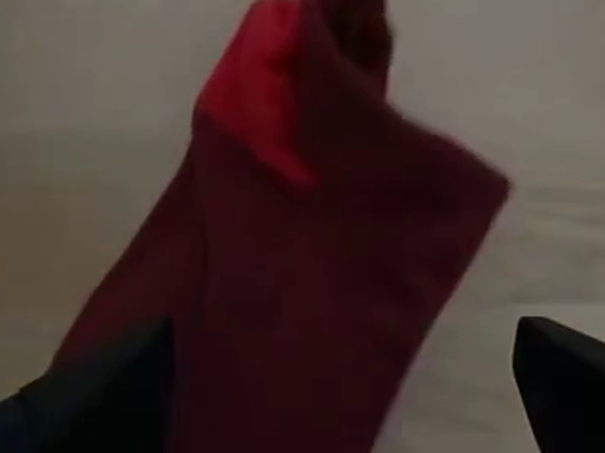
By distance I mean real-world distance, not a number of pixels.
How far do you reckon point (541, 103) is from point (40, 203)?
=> 0.12 m or so.
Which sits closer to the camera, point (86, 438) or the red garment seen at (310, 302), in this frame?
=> Should be point (86, 438).
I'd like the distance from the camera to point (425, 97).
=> 0.14 m, roughly.
